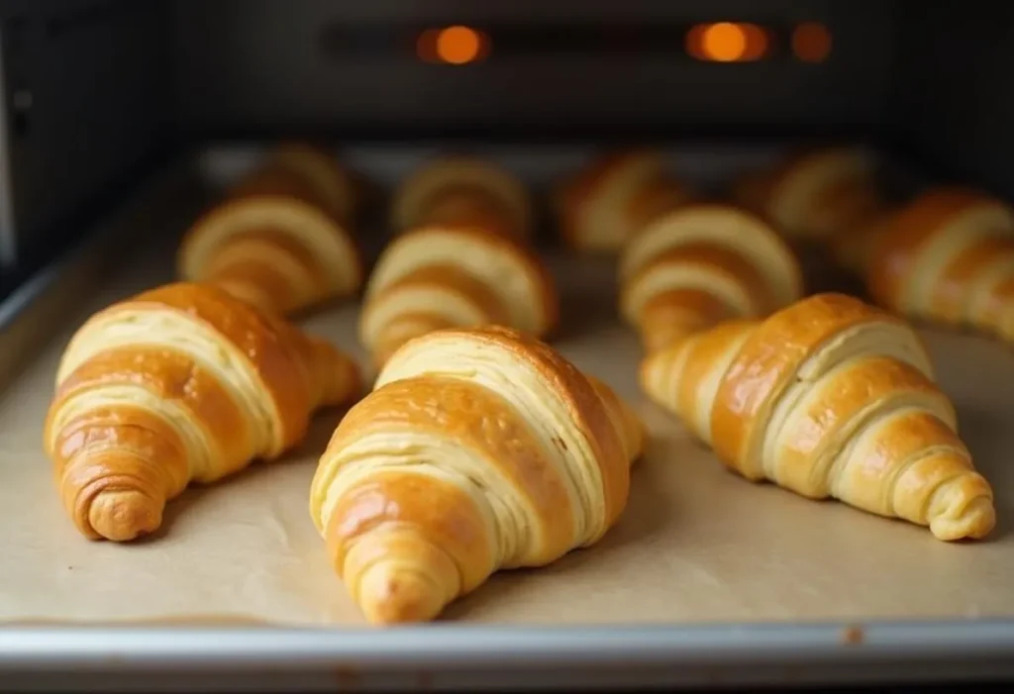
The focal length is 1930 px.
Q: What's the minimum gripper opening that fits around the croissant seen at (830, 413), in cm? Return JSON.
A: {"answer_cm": 6.9}
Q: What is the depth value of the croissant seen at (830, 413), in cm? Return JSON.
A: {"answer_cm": 67.2}
